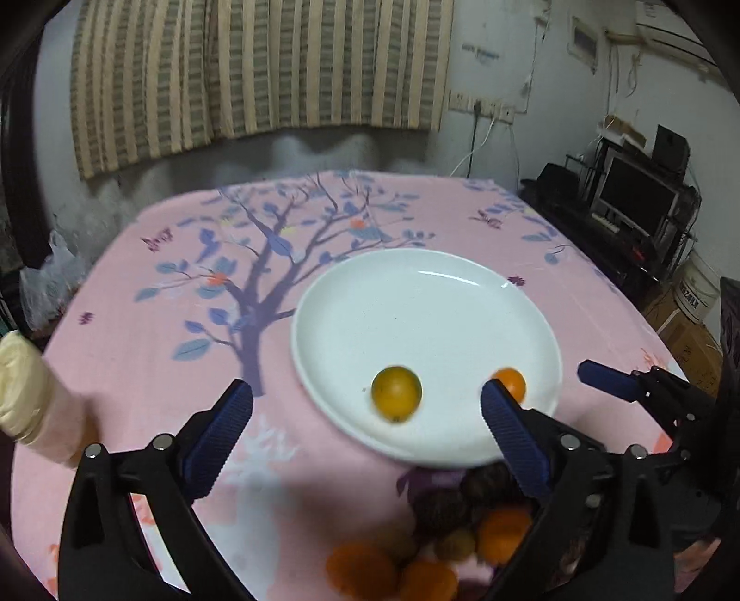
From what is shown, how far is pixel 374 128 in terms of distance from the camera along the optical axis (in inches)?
36.20

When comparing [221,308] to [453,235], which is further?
[453,235]

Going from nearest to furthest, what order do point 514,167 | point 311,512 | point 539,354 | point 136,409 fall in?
point 311,512, point 136,409, point 539,354, point 514,167

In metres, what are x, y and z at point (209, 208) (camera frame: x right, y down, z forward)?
(-0.303, -0.185, 0.470)

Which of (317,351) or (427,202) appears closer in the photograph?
(317,351)

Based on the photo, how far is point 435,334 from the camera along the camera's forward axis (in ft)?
0.923

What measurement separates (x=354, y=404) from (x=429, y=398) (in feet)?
0.206

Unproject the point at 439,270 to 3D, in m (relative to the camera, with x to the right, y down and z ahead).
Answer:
(0.090, -0.041, 0.340)

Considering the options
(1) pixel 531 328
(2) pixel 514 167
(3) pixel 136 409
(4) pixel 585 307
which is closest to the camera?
(3) pixel 136 409

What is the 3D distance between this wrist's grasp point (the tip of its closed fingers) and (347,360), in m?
0.122

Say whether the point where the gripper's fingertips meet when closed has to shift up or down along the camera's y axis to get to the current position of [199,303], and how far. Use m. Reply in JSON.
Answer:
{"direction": "up", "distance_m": 0.036}

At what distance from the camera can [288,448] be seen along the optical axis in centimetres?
19.0

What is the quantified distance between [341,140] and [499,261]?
0.810 metres

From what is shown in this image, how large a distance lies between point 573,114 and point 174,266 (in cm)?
171.4

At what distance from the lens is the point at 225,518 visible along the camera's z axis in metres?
0.141

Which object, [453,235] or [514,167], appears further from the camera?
[514,167]

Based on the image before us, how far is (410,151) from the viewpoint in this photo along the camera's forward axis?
1007 mm

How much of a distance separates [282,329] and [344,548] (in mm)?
206

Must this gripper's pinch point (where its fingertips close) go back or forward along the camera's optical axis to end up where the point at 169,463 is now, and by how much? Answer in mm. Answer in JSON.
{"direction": "back", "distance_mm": 75}

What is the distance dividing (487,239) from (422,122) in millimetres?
646

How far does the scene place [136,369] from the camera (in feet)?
0.712

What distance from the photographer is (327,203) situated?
0.492 metres

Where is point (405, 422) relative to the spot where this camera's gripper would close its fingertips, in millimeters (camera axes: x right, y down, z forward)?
(31, 56, 75)

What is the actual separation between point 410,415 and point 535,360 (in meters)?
0.149

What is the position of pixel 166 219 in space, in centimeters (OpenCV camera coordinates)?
(-39.3, -16.8, 44.1)

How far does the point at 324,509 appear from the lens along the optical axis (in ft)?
0.521

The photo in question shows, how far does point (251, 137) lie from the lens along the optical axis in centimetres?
82.9
